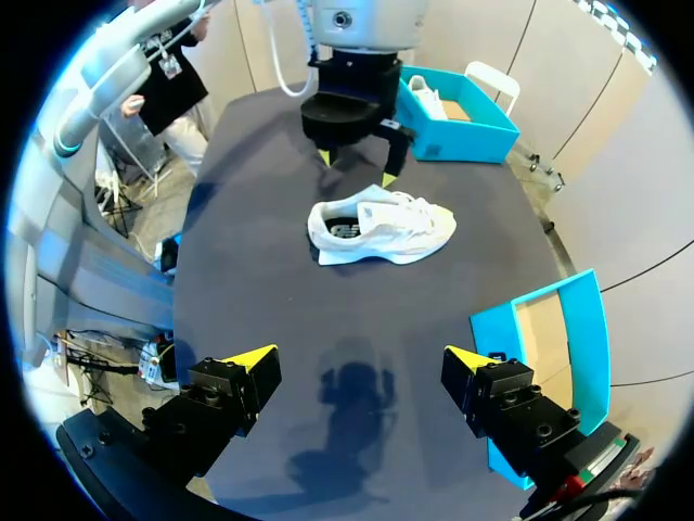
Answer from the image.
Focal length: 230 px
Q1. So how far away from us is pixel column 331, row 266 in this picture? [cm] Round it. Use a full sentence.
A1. The camera sees pixel column 331, row 266 at a depth of 44 cm.

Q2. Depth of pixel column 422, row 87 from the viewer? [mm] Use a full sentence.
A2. The z-distance from the camera to pixel column 422, row 87 is 550 mm.

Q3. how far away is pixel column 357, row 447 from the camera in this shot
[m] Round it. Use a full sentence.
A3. Seen from the camera, pixel column 357, row 447 lies at a depth of 0.32 m.

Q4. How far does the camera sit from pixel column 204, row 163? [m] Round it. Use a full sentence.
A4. The distance between the lens and pixel column 204, row 163 is 0.54 m.

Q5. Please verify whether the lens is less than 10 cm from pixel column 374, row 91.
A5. no

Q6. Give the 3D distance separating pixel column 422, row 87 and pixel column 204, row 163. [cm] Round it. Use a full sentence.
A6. Pixel column 422, row 87 and pixel column 204, row 163 are 74 cm apart.

